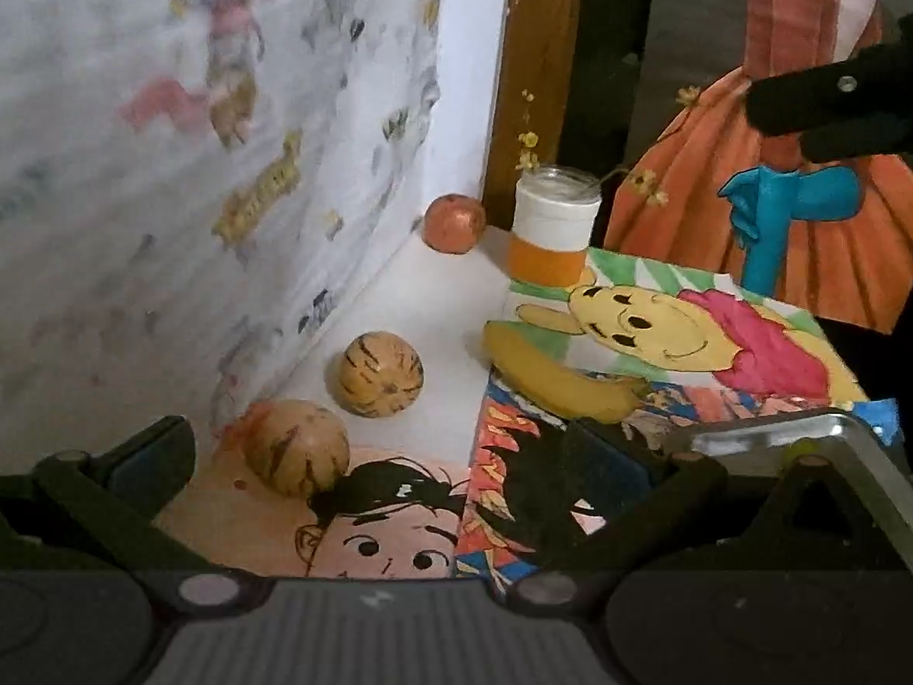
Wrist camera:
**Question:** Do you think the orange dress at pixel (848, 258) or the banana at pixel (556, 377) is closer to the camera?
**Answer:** banana

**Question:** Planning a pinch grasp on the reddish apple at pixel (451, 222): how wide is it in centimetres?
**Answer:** 6.4

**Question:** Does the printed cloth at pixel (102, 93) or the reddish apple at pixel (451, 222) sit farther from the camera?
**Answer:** reddish apple

